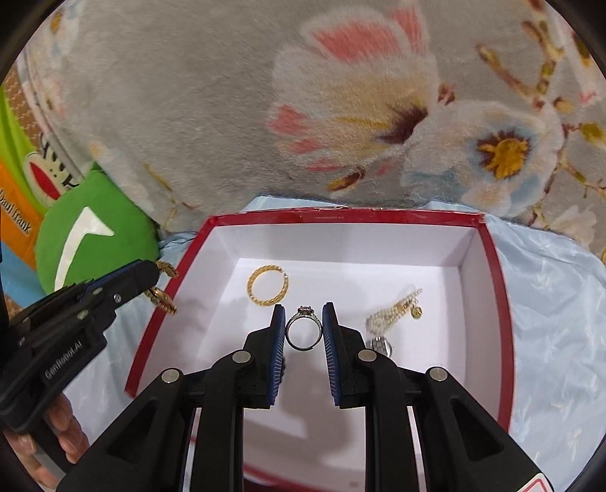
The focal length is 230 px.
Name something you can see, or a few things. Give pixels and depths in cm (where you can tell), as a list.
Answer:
- green cushion (95, 242)
- red box (499, 287): 14.0 cm
- stone (303, 329)
- blue sheet (549, 322)
- gold chain ring (266, 284)

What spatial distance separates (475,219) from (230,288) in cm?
31.5

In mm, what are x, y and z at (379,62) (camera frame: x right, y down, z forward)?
(62, -159, 139)

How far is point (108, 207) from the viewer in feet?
1.125

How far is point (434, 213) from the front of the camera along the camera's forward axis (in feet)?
0.652

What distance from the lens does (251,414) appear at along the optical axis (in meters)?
0.205

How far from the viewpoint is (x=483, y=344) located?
151 mm

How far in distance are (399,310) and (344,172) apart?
167 millimetres

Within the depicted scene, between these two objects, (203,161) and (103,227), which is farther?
(103,227)

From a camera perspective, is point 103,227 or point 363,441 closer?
point 363,441

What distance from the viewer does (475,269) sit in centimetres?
19.3

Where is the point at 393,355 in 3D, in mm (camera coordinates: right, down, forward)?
(90, 102, 211)

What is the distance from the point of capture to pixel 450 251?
8.98 inches

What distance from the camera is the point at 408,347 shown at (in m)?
0.212

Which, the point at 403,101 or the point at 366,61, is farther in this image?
the point at 403,101

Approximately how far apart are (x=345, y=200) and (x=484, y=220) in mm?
176

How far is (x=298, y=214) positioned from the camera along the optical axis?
0.250m

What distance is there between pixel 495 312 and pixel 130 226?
563mm
